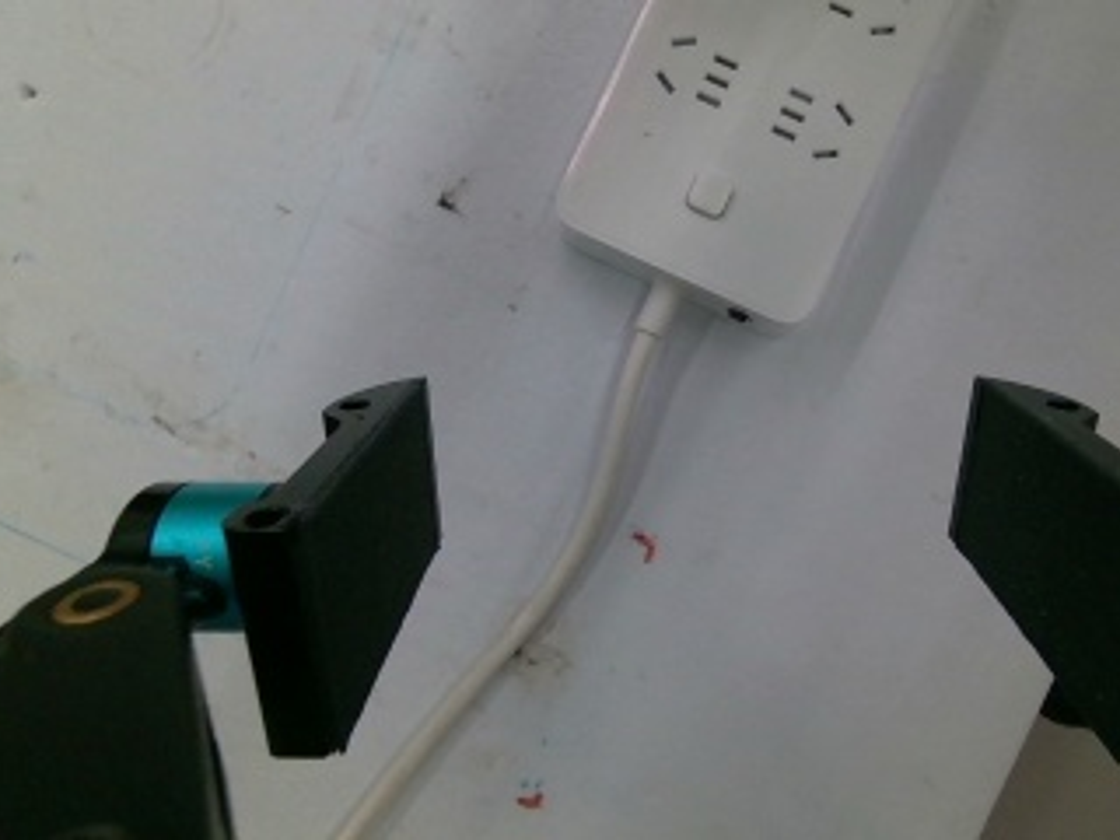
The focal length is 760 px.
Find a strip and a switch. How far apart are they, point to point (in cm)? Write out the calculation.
Strip: pixel (782, 141), depth ≈ 23.2 cm
Switch: pixel (705, 194), depth ≈ 23.0 cm
Difference across the image ≈ 2.9 cm
Depth difference = 23.2 − 23.0 = 0.2 cm
Straight-line distance = √(difference across the image² + depth difference²) = √(2.9² + 0.2²) = 2.9 cm
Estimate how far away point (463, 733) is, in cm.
26.3
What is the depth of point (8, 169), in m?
0.27
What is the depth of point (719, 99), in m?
0.23
